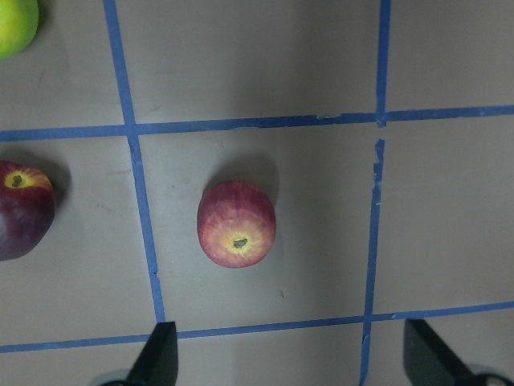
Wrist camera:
When the dark maroon apple at pixel x=27, y=196 is spotted after the red speckled apple at pixel x=236, y=224 during a straight side-to-side glance across the photo, toward which side, right or left, is the glance moving?
Answer: Left
To avoid crossing, the arm entering from the image's left edge should take which object, the dark maroon apple at pixel x=27, y=196 or the red speckled apple at pixel x=236, y=224?
Answer: The dark maroon apple
